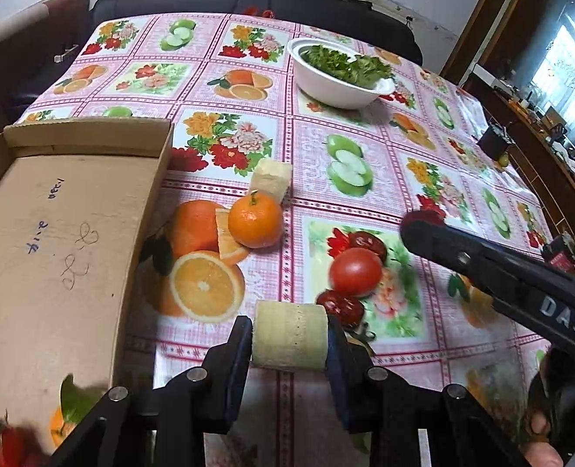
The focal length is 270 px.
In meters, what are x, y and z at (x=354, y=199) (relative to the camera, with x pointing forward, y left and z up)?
(0.232, -0.059, 0.031)

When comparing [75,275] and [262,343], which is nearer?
[262,343]

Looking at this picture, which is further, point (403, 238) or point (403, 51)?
point (403, 51)

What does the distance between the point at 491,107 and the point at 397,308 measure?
1313 mm

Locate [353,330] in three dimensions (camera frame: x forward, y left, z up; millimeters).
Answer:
(163, -43, -63)

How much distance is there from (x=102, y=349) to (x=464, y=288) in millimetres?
286

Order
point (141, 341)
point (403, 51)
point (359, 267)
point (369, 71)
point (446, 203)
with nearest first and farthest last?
point (141, 341) → point (359, 267) → point (446, 203) → point (369, 71) → point (403, 51)

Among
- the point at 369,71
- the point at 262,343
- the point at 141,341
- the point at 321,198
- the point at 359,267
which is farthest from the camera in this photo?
the point at 369,71

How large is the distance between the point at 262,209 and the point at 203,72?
0.269 metres

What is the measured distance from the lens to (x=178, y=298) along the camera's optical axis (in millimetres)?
148

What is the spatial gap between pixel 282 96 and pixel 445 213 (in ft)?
0.780

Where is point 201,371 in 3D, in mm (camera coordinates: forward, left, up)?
(75, 28, -44)

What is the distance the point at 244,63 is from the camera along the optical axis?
333 mm

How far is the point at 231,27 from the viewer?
0.342 meters

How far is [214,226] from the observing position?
7.22 inches

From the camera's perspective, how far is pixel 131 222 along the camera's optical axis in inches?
6.48

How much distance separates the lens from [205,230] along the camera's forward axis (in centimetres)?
18.0

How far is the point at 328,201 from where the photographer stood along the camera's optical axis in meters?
0.223

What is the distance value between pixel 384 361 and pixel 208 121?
0.262m

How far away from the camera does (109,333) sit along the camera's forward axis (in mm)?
120

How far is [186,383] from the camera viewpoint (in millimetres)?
69

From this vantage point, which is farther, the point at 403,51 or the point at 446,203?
the point at 403,51

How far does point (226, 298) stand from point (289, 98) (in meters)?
0.264
